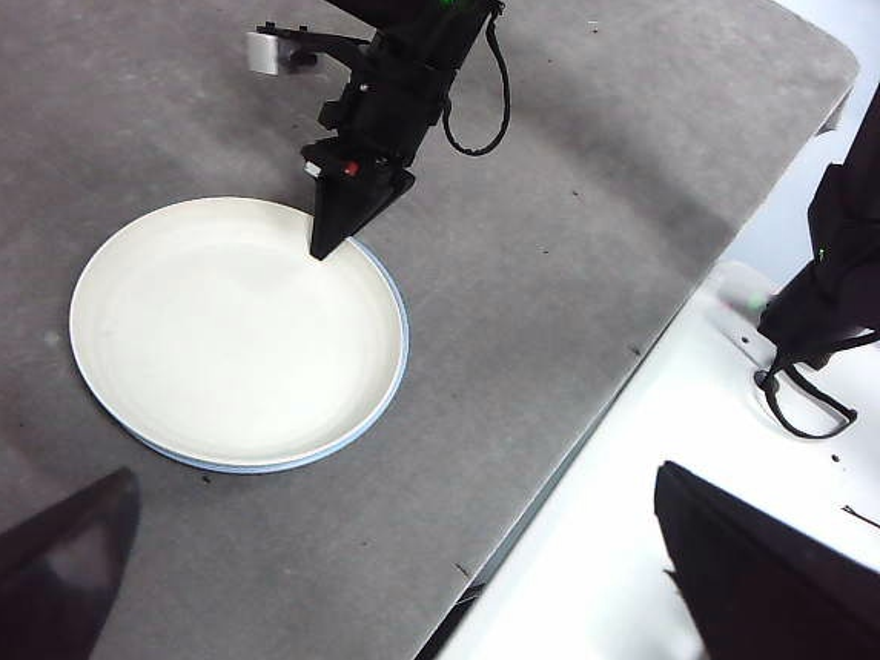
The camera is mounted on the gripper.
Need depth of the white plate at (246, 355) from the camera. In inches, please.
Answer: 18.0
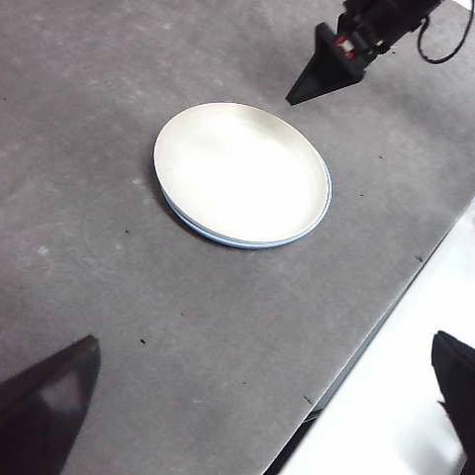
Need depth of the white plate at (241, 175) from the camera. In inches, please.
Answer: 21.0
